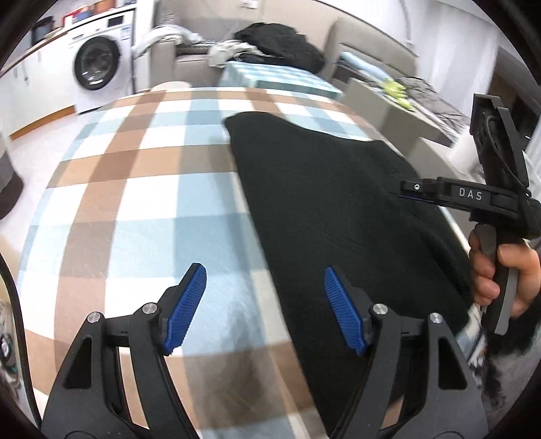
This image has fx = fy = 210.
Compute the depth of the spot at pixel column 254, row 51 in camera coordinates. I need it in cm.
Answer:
About 122.5 cm
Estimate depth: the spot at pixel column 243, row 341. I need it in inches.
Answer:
About 5.9 in
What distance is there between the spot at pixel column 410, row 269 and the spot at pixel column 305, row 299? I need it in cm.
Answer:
About 13.9 cm
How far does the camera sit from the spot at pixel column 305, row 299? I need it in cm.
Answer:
About 17.3 cm
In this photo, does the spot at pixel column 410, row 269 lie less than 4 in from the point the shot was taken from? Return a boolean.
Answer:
False
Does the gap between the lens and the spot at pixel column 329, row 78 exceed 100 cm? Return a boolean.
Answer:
True
